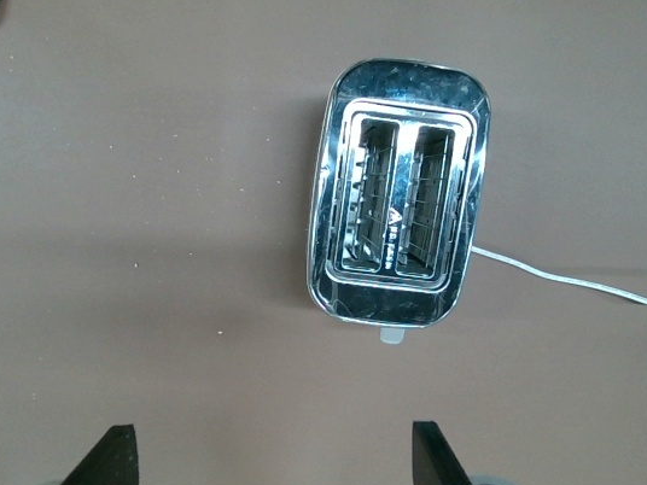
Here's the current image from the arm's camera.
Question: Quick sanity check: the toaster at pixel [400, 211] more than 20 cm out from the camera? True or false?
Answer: true

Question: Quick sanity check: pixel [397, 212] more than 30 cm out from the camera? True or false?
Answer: true

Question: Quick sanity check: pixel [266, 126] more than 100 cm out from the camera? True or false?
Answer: false

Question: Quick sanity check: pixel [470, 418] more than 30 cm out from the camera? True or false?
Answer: true

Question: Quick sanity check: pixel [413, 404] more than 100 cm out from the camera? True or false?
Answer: false

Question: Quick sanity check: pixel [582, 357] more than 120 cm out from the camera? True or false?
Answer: false

